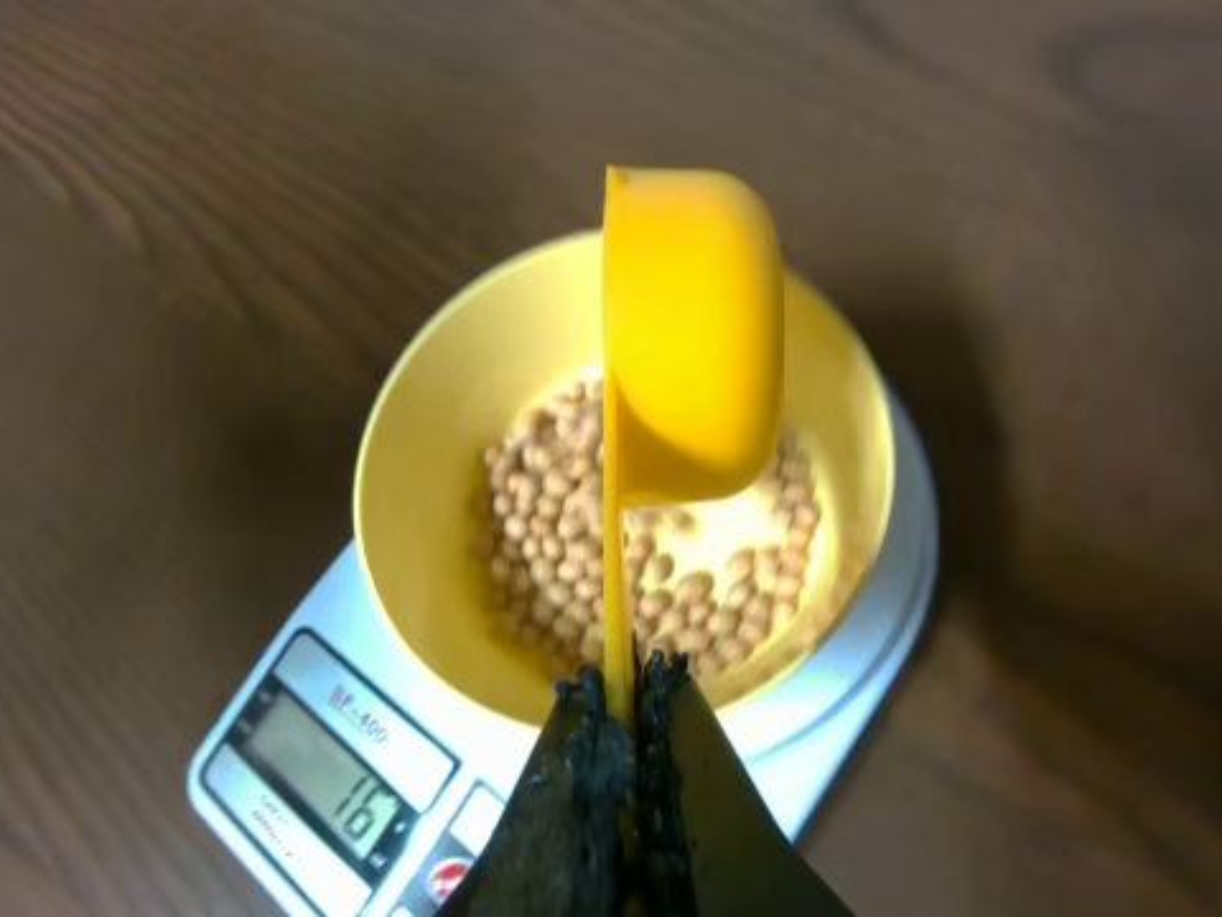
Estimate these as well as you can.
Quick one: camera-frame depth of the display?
around 23.6 centimeters
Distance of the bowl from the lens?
around 21.5 centimeters
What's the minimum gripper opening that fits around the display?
around 1.9 centimeters
